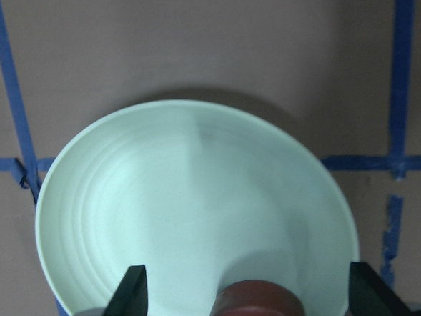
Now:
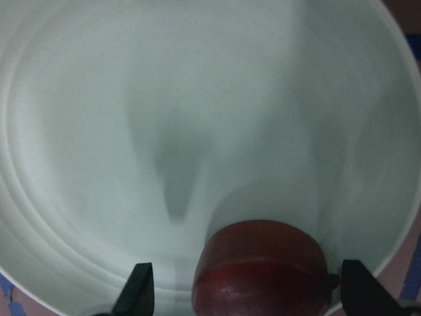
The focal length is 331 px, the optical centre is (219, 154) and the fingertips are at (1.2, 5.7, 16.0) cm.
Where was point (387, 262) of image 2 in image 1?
out of view
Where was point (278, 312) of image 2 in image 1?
out of view
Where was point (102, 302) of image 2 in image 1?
out of view
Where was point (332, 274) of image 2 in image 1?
out of view
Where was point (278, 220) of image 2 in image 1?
[268, 280]
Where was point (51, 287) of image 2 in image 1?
out of view
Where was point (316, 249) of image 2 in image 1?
[296, 303]
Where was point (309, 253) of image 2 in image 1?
[291, 305]
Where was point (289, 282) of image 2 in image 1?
out of view
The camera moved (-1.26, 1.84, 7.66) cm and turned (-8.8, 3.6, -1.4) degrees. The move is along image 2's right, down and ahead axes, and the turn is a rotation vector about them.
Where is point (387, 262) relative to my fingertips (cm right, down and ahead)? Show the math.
Match in image 1: out of view, so can't triangulate
Depth by eye ≈ 14.1 cm
Right of the camera = (x − centre x) × depth ÷ focal length = (387 − 219) × 14.1 ÷ 331 = 7.2 cm
Down from the camera = (y − centre y) × depth ÷ focal length = (262 − 154) × 14.1 ÷ 331 = 4.6 cm
Offset = (right, down, depth) − fingertips = (7.2, 4.6, 14.1) − (1.2, 5.7, 16.0) = (6.0, -1.1, -1.9) cm
Between the fingers? no
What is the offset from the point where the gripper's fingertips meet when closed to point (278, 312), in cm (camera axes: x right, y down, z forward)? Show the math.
Match in image 1: out of view, so can't triangulate
Depth by eye ≈ 14.6 cm
Right of the camera = (x − centre x) × depth ÷ focal length = (278 − 219) × 14.6 ÷ 331 = 2.6 cm
Down from the camera = (y − centre y) × depth ÷ focal length = (312 − 154) × 14.6 ÷ 331 = 7.0 cm
Offset = (right, down, depth) − fingertips = (2.6, 7.0, 14.6) − (1.2, 5.7, 16.0) = (1.4, 1.3, -1.4) cm
Between the fingers? maybe
